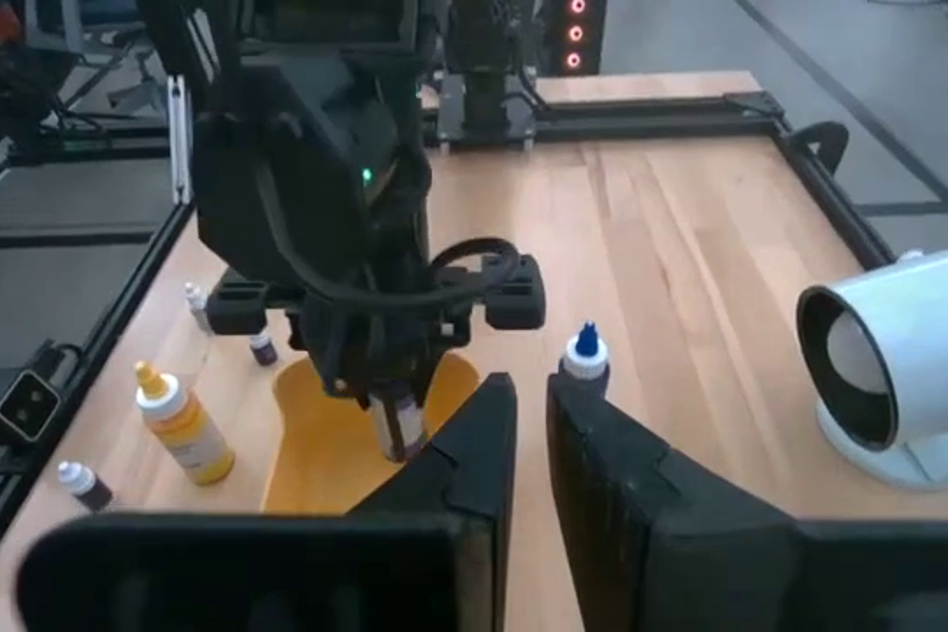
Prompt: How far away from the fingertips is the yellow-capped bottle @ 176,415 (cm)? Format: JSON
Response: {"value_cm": 33.3}

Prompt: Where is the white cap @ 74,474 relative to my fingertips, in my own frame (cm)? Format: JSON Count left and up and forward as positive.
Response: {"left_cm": 28.3, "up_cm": -18.4, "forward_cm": 22.8}

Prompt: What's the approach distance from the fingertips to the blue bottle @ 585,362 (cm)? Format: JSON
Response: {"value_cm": 23.8}

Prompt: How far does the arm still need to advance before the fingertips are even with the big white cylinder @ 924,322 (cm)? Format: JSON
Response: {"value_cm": 19.6}

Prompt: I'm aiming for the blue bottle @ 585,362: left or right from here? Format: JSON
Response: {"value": "right"}

